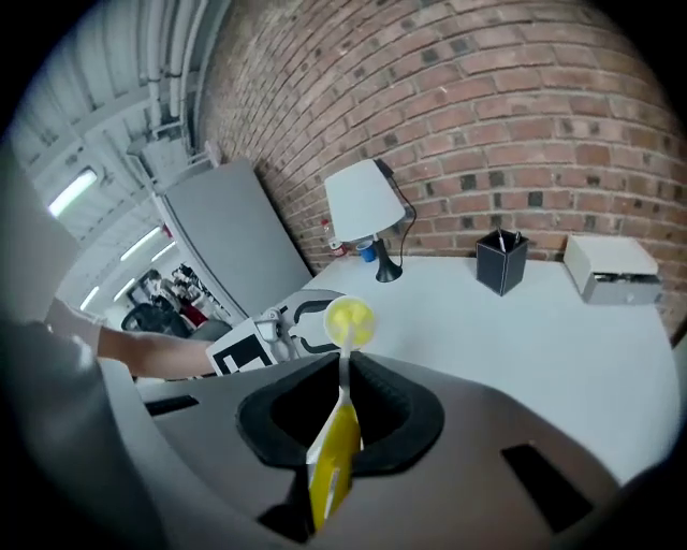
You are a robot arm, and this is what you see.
- So how far away from us is pixel (417, 321) in this picture?
- About 14.2 inches.
- So how far away from us is pixel (360, 251) in this picture?
- About 26.6 inches.
- So how far away from us is pixel (405, 178) in this picture?
- About 17.5 inches.
- So how far away from us is pixel (320, 170) in this picture?
- About 24.1 inches.
